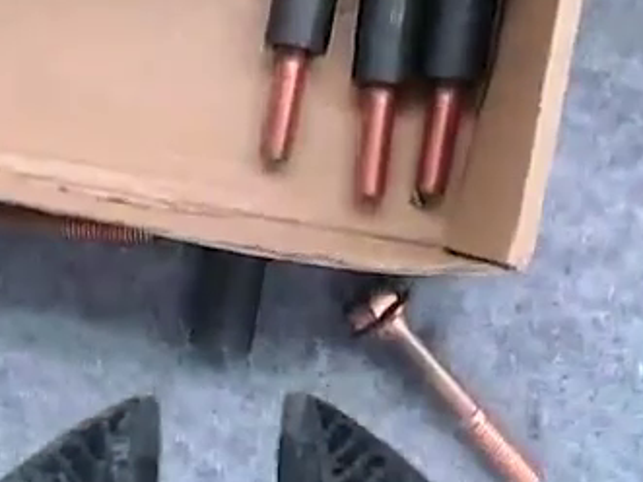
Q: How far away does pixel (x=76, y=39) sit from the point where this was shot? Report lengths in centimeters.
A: 26.0
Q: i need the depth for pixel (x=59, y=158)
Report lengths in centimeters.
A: 26.2
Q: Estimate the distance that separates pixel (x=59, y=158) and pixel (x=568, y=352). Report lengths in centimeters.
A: 16.1
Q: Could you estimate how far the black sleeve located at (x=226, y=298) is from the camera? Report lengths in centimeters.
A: 26.3
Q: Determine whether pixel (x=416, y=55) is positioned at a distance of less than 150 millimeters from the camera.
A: no
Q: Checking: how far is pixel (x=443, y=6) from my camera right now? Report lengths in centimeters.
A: 24.4
